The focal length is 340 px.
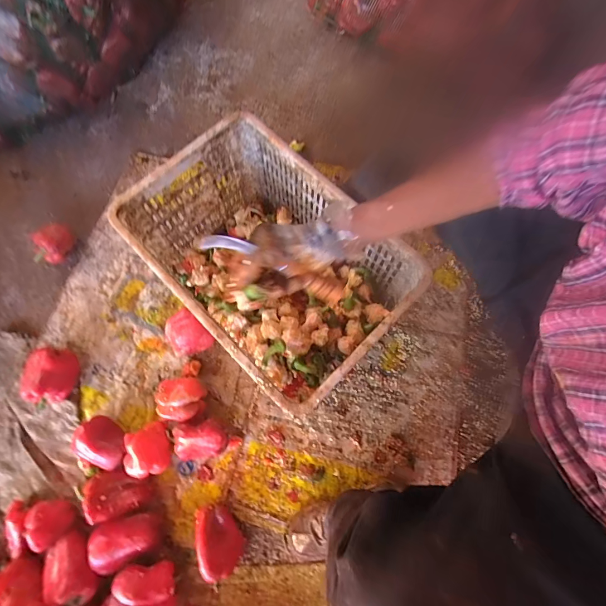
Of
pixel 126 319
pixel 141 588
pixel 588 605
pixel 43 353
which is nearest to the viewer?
pixel 588 605

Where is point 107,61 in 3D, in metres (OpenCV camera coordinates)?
(-0.581, -0.718, 1.020)

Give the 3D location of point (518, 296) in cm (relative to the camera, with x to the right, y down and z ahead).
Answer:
(27.0, -0.8, 43.0)

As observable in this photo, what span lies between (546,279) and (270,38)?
1276 mm

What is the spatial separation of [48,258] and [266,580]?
0.926 meters

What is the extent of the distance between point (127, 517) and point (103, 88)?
3.894ft

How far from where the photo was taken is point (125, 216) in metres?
0.659

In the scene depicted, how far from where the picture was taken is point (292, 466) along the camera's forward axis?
756mm

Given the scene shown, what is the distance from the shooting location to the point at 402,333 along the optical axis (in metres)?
0.861

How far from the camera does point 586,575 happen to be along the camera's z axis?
30.4cm

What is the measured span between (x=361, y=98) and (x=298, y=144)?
36.3cm

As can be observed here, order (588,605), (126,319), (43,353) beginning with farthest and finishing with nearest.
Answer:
1. (126,319)
2. (43,353)
3. (588,605)

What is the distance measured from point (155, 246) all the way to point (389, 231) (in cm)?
59.5

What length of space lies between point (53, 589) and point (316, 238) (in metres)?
0.803

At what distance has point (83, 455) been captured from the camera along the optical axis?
0.716 m

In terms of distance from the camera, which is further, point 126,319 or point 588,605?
point 126,319

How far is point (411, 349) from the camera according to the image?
85.1 cm

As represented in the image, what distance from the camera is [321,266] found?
0.400m

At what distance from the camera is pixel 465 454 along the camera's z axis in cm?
77.6

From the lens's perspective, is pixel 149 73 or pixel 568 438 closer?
pixel 568 438

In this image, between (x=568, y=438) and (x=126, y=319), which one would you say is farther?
(x=126, y=319)

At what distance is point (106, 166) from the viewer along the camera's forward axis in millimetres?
1031

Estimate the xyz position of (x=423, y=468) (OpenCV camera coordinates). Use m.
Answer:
(0.268, 0.368, 0.764)
